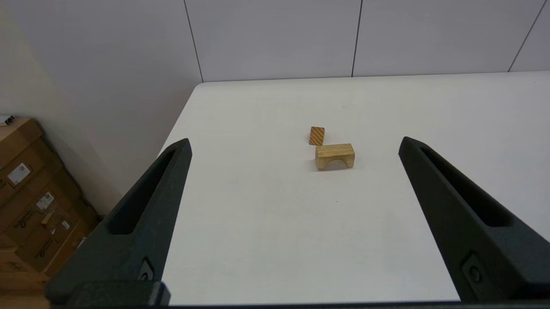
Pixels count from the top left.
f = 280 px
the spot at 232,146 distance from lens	524 mm
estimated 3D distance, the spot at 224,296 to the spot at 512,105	701 mm
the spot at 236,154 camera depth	506 mm
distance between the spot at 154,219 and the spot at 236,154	428 mm
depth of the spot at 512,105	604 mm
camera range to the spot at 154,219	81 mm
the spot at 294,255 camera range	350 mm
